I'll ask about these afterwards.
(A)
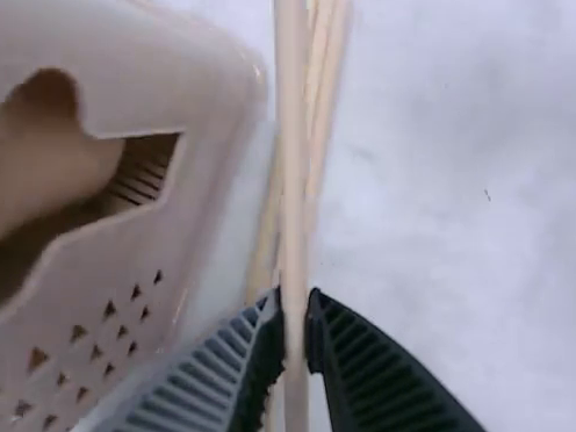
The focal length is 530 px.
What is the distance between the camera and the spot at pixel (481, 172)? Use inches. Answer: Roughly 7.5 in
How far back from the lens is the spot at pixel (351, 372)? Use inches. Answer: Roughly 4.1 in
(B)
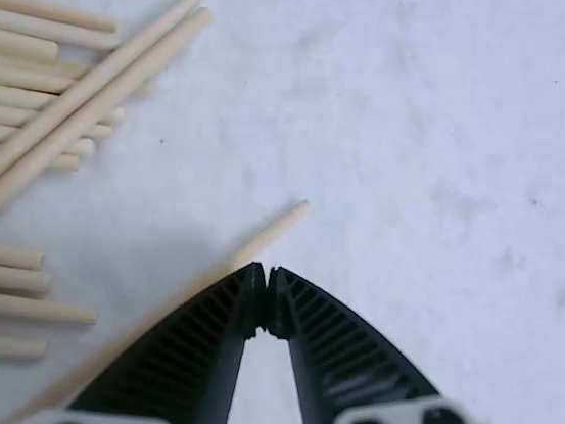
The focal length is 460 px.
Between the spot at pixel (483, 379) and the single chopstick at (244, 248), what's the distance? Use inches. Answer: Roughly 3.8 in
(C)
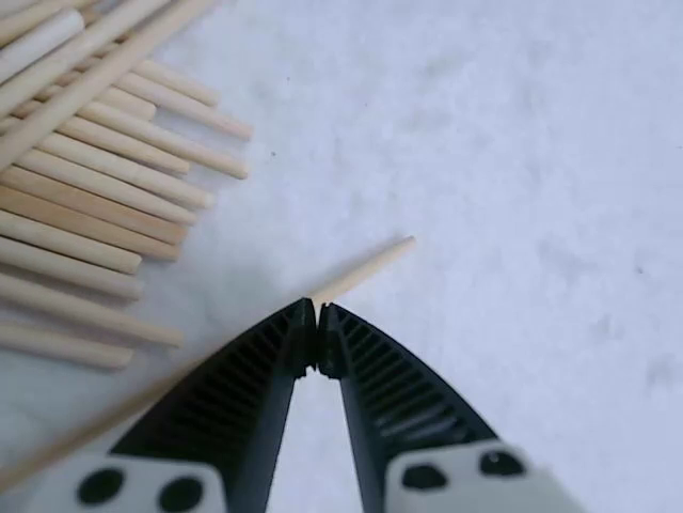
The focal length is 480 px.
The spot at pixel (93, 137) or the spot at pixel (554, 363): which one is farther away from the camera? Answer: The spot at pixel (554, 363)
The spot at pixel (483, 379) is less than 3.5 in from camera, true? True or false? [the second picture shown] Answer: False
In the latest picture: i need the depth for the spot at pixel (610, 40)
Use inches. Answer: Roughly 7.1 in
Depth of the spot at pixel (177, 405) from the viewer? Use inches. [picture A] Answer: Roughly 3.8 in
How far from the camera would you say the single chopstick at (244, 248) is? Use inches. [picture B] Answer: Roughly 5.6 in
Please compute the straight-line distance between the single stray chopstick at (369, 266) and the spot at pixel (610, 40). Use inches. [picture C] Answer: Roughly 5.0 in
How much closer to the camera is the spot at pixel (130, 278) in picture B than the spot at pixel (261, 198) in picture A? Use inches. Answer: 2.9 in
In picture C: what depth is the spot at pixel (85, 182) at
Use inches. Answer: Roughly 4.7 in
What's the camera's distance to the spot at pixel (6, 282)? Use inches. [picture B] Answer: Roughly 4.8 in
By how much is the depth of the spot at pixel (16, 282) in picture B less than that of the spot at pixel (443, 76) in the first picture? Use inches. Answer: 2.5 in
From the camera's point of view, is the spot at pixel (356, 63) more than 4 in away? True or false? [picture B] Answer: True
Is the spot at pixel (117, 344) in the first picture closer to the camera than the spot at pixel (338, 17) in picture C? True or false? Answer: False
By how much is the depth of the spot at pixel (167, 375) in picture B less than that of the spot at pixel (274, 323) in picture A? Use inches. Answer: 1.4 in
